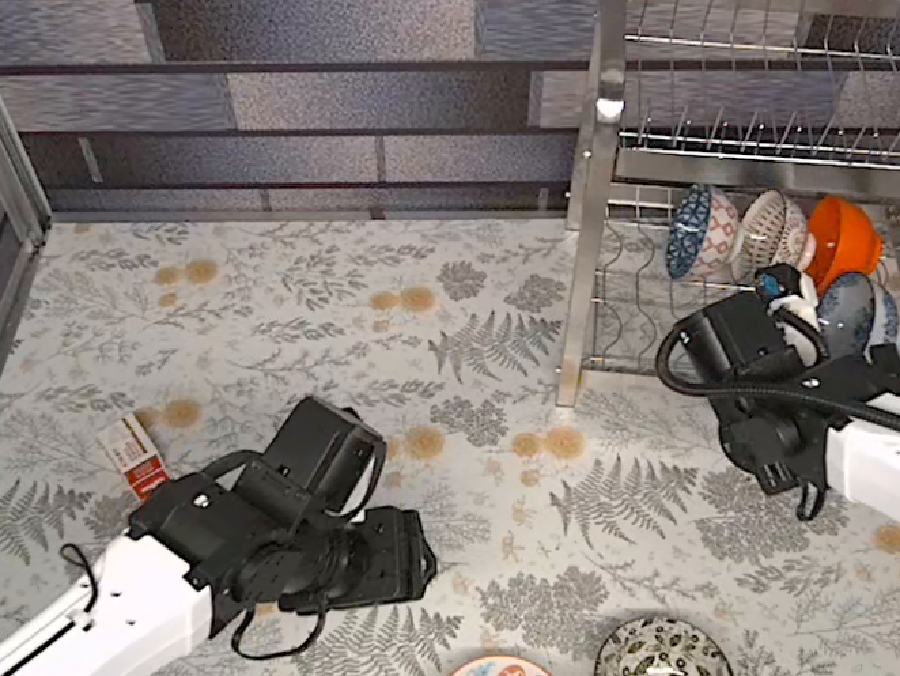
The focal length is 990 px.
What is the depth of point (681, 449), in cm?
103.2
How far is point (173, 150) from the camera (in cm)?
120.6
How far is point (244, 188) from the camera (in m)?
1.256
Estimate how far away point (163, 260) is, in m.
1.201
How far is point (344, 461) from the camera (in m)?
0.634
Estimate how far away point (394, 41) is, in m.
1.087
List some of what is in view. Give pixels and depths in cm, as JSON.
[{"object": "blue dotted pattern bowl", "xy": [694, 210], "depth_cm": 115.9}]
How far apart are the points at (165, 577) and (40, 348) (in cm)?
66.8
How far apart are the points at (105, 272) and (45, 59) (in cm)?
25.3
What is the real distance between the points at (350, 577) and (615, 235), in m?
0.644
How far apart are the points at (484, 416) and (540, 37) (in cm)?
41.9
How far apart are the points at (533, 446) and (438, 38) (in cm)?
45.6
